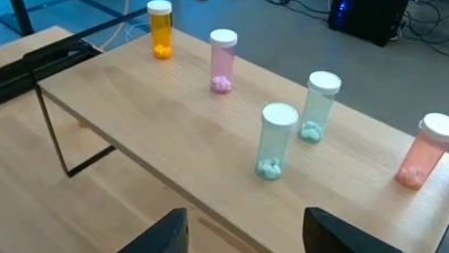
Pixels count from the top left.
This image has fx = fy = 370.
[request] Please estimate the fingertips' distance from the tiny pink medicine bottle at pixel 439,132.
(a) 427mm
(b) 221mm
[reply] (b) 221mm
